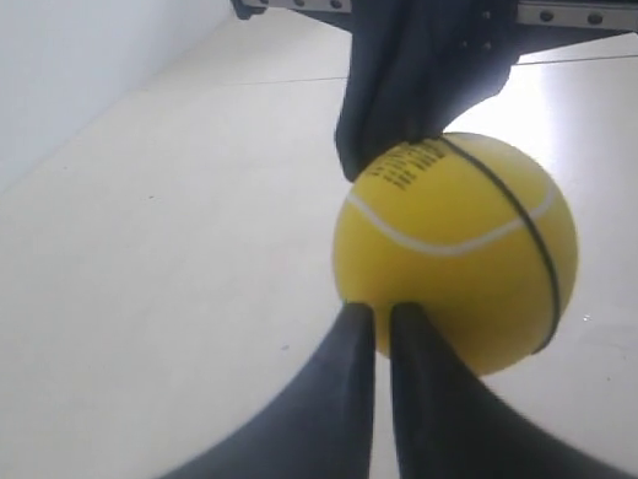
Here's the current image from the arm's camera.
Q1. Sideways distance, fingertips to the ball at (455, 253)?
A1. From here, 0.014 m to the right.

